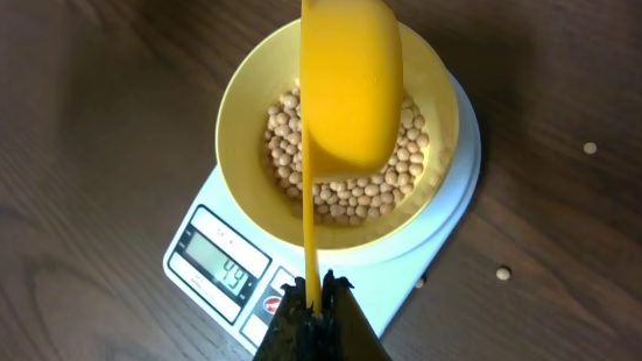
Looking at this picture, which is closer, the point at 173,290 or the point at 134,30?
the point at 173,290

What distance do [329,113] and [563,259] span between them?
191 mm

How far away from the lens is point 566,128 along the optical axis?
0.757 feet

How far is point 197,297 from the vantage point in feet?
0.856

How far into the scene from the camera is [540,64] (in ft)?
0.786

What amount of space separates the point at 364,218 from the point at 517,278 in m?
0.101

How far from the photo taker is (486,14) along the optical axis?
0.252 meters

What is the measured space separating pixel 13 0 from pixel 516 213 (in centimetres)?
50.6

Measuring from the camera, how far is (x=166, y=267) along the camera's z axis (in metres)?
0.270

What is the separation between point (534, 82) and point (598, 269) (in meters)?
0.116

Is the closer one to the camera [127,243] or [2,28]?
[127,243]

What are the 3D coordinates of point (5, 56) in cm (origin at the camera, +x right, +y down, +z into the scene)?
(-32.2, -12.6, 36.8)

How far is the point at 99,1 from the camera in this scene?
0.345m

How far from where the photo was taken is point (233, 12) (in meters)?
0.304

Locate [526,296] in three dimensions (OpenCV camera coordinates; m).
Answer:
(0.119, 0.068, 0.224)

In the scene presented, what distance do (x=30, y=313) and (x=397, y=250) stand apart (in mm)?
321

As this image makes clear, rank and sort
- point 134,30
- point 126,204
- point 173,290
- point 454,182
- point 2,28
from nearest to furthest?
point 454,182, point 173,290, point 126,204, point 134,30, point 2,28

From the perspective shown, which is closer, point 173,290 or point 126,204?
point 173,290

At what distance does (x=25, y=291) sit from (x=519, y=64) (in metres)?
0.430

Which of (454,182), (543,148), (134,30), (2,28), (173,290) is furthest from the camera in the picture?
(2,28)

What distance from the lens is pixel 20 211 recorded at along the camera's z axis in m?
0.335

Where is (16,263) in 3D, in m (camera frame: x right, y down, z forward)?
(-0.275, 0.075, 0.327)

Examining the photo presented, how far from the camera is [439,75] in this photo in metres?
0.169
